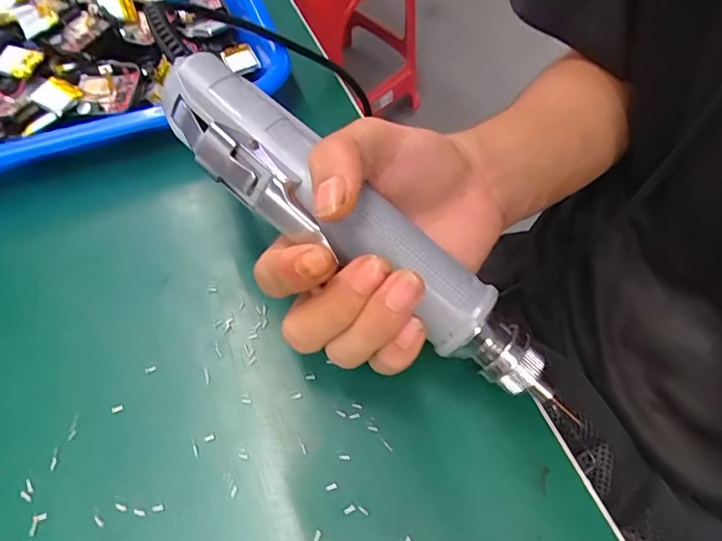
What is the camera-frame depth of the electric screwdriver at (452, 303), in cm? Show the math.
Opposite edges: (162, 93), (580, 420)
Real size across the line of sight ~ 21.9 cm
Size in the image = sqrt((580 - 162)**2 + (420 - 93)**2) = 531 px
Focal length ~ 520 px
Depth = focal length * real size / size in the image = 520 * 21.9 / 531 = 21.4 cm
